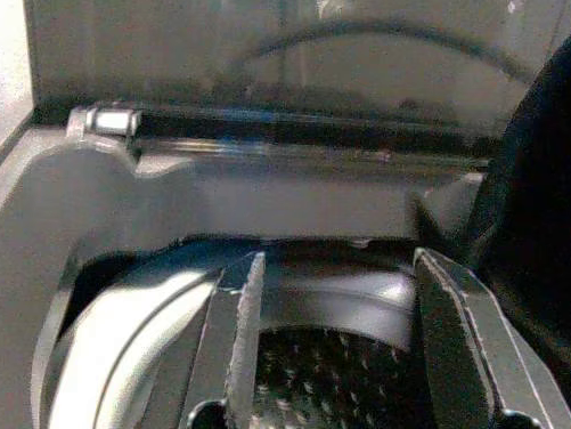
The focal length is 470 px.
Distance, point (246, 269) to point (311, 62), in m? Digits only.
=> 0.295
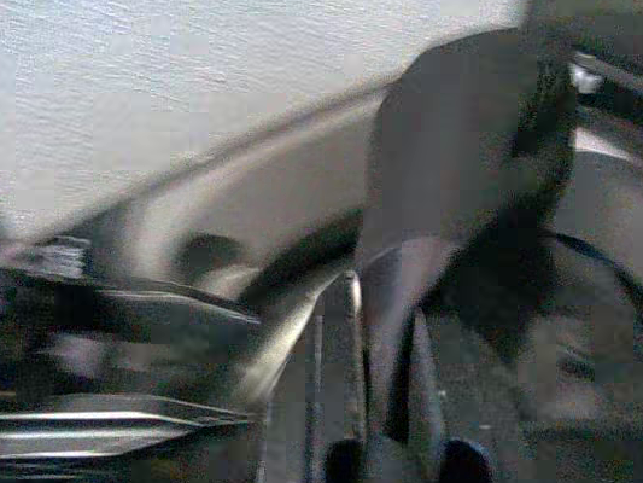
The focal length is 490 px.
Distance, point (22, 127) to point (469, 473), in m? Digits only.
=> 0.406
